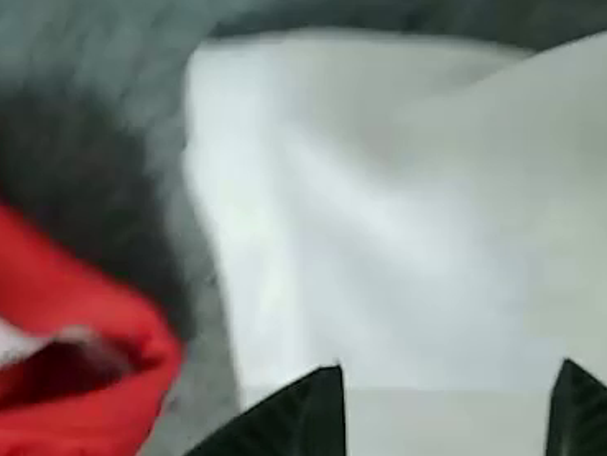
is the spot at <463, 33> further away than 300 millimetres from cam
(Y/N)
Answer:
N.
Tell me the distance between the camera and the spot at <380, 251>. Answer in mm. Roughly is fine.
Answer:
182
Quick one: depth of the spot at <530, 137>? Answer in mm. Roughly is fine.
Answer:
171
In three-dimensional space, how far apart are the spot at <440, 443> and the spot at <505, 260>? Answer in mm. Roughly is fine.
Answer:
54
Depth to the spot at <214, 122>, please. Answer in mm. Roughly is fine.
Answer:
179
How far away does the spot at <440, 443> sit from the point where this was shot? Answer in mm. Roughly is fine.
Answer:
194
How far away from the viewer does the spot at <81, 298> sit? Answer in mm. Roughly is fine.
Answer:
164
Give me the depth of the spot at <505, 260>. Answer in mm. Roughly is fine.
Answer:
179
